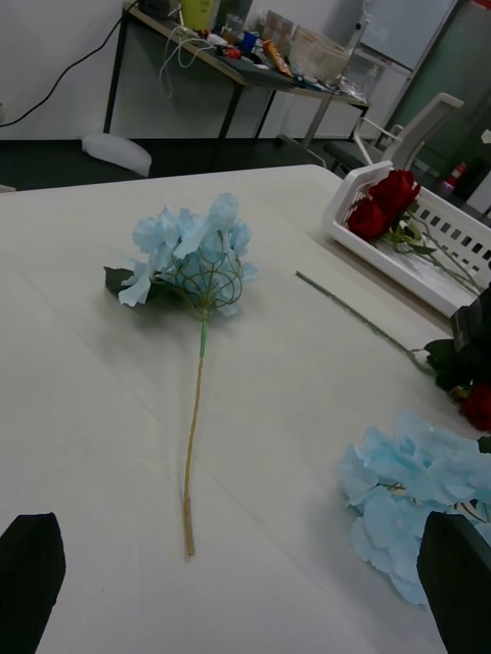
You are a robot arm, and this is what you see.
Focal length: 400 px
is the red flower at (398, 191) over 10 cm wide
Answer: Nope.
